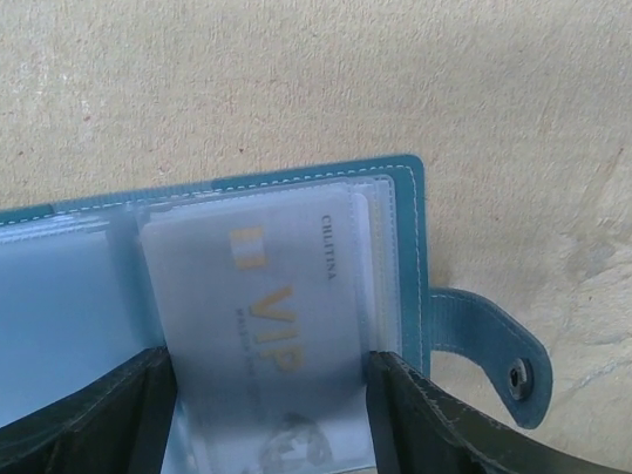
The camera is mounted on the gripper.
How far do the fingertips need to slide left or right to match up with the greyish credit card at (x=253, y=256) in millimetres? left: 4
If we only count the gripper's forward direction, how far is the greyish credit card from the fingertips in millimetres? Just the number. 10
